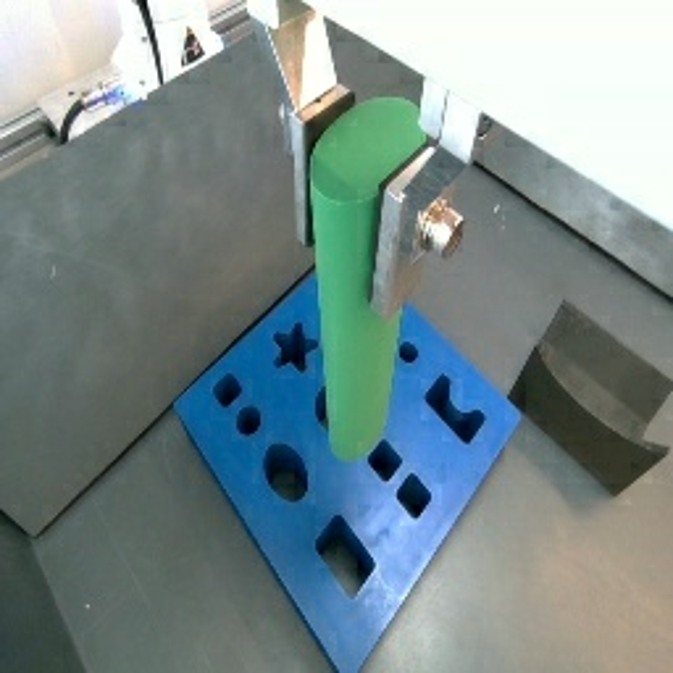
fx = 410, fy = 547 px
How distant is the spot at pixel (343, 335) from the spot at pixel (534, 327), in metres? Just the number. 0.399
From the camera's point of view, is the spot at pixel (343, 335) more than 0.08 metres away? Yes.
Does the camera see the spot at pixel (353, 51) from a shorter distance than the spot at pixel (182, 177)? No.
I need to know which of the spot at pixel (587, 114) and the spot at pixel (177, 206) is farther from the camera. spot at pixel (177, 206)
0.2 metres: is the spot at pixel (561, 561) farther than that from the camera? Yes.
